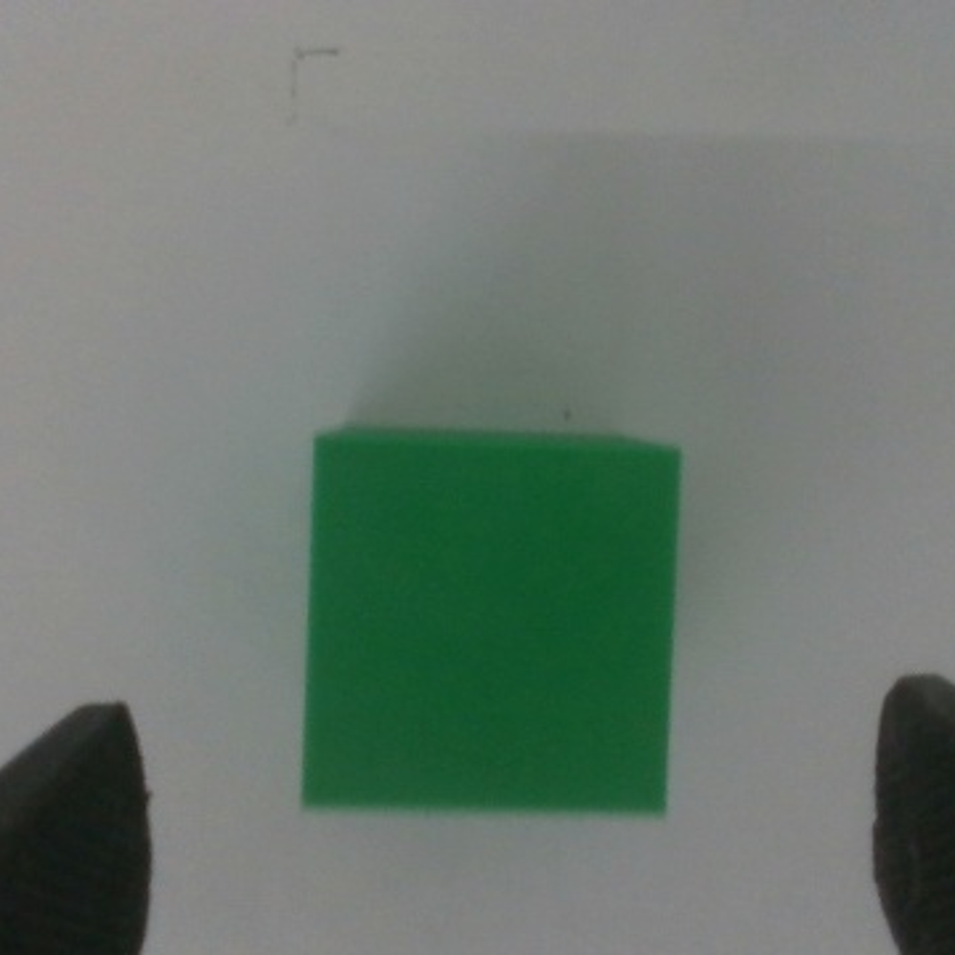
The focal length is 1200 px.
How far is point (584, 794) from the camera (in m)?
0.169
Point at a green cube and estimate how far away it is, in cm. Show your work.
Location: (492, 534)
Endpoints: (484, 808), (498, 432)
Size in the image = √((498 − 484)² + (808 − 432)²) = 376 px
Real size ≈ 5.1 cm
Distance from the camera = focal length × real size / size in the image = 1200 × 5.1 / 376 = 16.3 cm
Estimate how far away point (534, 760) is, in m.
0.164
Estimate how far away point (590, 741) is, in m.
0.167
